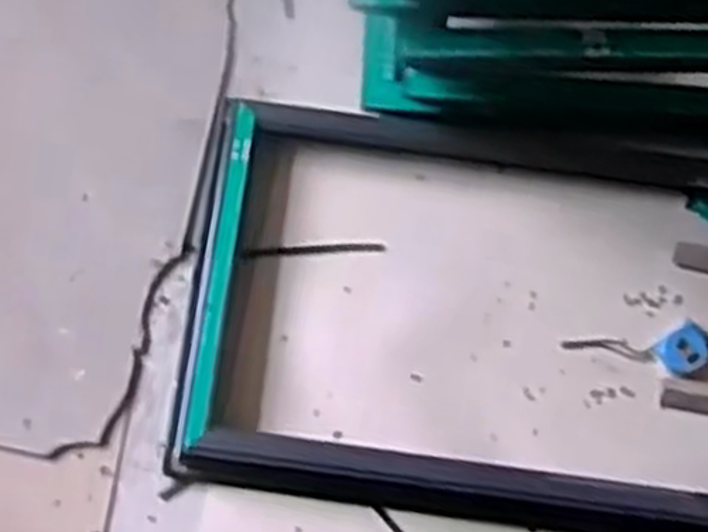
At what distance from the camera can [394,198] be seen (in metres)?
1.71

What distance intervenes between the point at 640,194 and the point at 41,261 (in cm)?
93.5

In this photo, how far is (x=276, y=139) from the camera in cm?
166.2

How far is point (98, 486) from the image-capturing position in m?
1.50

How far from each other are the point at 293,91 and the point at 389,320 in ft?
1.30

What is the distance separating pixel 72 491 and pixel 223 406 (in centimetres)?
24.4

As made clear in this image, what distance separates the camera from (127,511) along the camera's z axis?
149.2cm

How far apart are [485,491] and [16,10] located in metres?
1.04

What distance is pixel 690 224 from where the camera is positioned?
176.9 centimetres

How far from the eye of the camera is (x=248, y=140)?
1639 mm

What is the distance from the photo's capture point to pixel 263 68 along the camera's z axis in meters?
1.78

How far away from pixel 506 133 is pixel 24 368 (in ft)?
2.68

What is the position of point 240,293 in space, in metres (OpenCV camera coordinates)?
(-0.168, 0.042, 1.616)

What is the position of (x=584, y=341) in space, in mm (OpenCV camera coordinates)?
(338, 115, 1667)

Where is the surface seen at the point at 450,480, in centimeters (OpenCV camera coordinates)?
(13.6, 30.8, 157.4)

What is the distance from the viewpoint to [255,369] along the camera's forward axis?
62.23 inches

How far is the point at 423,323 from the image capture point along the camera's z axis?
1.65m
